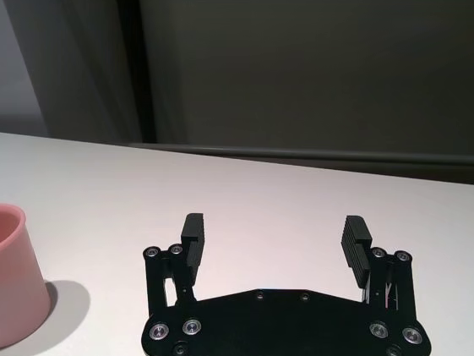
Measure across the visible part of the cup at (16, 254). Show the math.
Actual span: about 9.5 cm
Endpoints: (16, 206), (16, 343)
Span in pixels = 343 - 206 = 137 px
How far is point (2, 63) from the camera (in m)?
0.558
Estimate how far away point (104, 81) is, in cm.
80.4
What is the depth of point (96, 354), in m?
0.221
